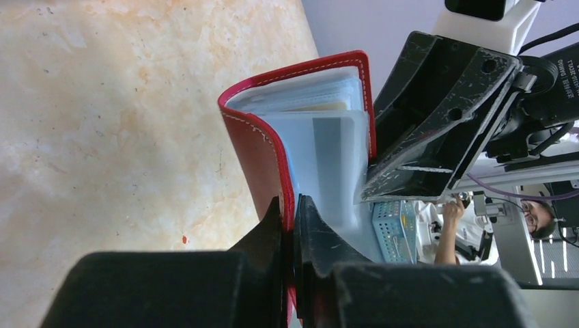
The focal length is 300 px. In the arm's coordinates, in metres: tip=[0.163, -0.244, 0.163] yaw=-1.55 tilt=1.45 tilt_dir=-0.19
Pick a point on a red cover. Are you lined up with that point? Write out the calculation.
Red cover: pixel (256, 140)
Where the gripper would land, going straight down: (118, 234)
Error right in the picture ≈ -0.038 m, after correcting for the viewing angle (in raw pixels, the point is right of the landing spot)
Error up in the picture ≈ 0.016 m
Picture right, in the arm's axes = (cos(yaw), sin(yaw)) = (cos(-1.55), sin(-1.55)) = (0.021, -1.000)
Picture up, in the arm's axes = (-sin(yaw), cos(yaw)) = (1.000, 0.021)
Move = error right × picture right + error up × picture up = -0.038 × (0.021, -1.000) + 0.016 × (1.000, 0.021) = (0.015, 0.038) m
Target = tip + move = (0.163, -0.244) + (0.015, 0.038) = (0.178, -0.206) m
Length of the move = √(0.015² + 0.038²) = 0.041 m
Lined up (within 0.02 m)? 0.041 ≥ 0.02, so no
